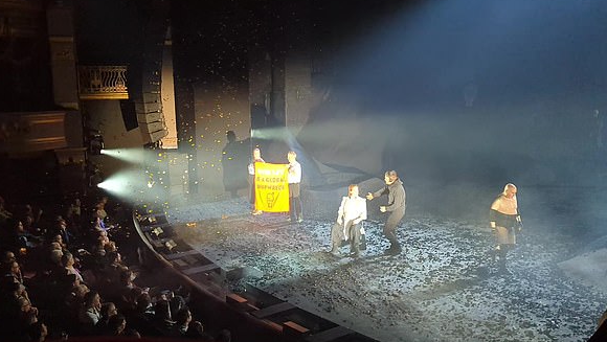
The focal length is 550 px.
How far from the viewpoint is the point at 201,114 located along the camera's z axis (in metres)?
16.9

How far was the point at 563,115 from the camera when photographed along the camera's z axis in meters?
18.8

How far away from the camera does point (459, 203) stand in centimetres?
1654

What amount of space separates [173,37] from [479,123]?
36.1ft

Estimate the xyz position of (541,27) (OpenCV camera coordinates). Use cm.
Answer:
(825, -497, 1894)

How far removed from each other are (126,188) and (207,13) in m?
6.01

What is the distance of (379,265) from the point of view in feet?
37.1

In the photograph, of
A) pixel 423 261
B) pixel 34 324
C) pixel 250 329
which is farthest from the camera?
pixel 423 261

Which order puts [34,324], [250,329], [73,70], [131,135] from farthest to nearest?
[131,135] > [73,70] > [250,329] > [34,324]

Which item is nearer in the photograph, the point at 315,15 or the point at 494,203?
the point at 494,203

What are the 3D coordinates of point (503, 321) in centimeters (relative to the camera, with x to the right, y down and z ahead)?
(317, 239, 865)

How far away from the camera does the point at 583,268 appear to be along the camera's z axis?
1088cm

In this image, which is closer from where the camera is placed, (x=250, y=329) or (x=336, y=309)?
(x=250, y=329)

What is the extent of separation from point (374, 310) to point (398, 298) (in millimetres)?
625

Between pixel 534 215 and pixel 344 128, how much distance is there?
707 cm

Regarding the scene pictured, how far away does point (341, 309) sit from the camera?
9.35m

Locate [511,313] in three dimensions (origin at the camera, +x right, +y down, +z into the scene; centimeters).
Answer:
(340, 233, 894)

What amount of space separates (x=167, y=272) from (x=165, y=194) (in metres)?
8.17

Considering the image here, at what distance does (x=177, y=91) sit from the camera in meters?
16.9

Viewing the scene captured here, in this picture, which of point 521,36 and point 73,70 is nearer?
point 73,70

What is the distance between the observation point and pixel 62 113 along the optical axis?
13.9 metres

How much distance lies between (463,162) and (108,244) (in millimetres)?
13678

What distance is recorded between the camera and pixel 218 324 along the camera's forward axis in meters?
8.16
